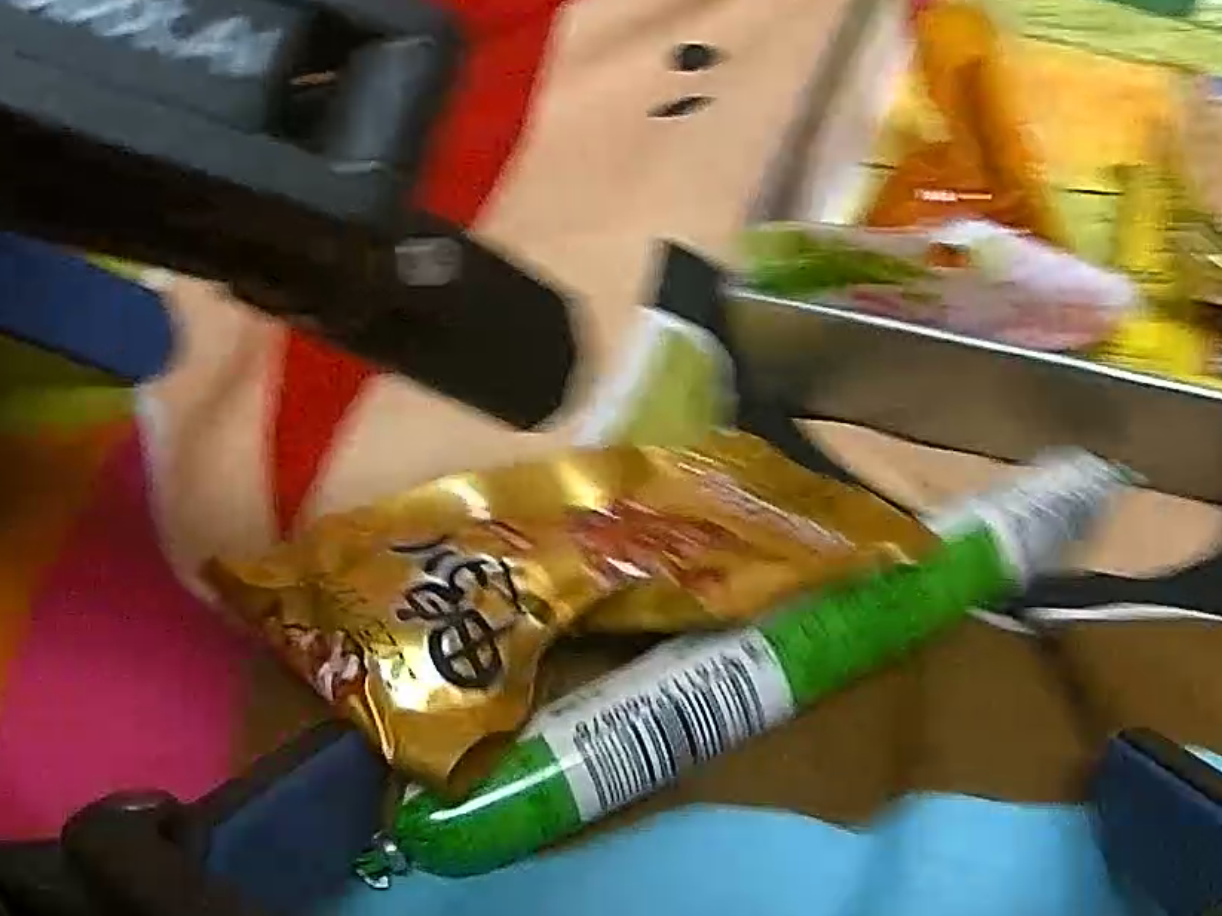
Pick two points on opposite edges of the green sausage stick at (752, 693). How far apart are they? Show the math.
True size: about 1.6 cm
Opposite edges: (721, 633), (770, 728)
Size in the image = sqrt((770 - 721)^2 + (728 - 633)^2) = 107 px
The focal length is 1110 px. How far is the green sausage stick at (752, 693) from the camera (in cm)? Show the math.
Depth = focal length * true size / size in the image = 1110 * 1.6 / 107 = 16.6 cm
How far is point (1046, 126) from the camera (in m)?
0.289
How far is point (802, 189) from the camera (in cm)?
24.9
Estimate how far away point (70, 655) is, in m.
0.141
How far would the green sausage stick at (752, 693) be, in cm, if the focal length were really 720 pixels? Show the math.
Depth = focal length * true size / size in the image = 720 * 1.6 / 107 = 10.8 cm
